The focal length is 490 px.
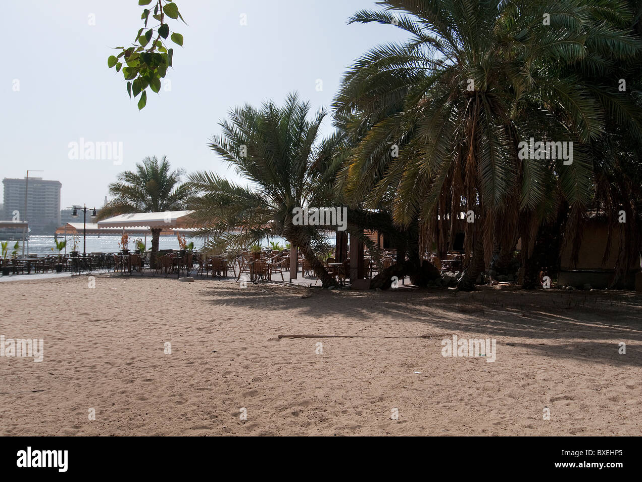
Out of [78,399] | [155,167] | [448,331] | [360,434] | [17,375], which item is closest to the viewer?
[360,434]

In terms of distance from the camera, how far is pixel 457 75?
1002 cm

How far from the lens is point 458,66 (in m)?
10.2

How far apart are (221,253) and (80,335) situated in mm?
7493

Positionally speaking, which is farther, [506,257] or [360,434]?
[506,257]

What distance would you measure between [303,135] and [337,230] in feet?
9.65

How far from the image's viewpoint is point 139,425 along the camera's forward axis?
12.7 ft

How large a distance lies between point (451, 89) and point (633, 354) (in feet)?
20.4

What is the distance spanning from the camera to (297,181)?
1409 cm

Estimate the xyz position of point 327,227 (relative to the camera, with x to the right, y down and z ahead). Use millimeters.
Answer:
(193, -386, 14360)

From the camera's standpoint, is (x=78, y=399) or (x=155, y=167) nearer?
(x=78, y=399)

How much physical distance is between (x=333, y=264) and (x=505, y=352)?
968 cm

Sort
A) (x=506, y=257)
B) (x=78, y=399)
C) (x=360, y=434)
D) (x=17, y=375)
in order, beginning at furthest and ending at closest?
(x=506, y=257) > (x=17, y=375) > (x=78, y=399) > (x=360, y=434)

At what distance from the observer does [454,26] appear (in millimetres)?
9468

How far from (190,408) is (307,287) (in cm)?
1103

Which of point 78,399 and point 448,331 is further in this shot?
point 448,331

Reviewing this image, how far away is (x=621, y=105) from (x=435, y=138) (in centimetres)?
363

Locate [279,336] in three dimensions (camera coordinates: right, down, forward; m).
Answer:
(-0.64, 1.44, 7.42)

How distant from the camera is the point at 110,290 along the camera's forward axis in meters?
13.8

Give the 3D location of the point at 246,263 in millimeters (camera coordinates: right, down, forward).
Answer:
(-2953, 898, 19274)

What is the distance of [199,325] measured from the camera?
849cm

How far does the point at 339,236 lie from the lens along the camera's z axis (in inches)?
687
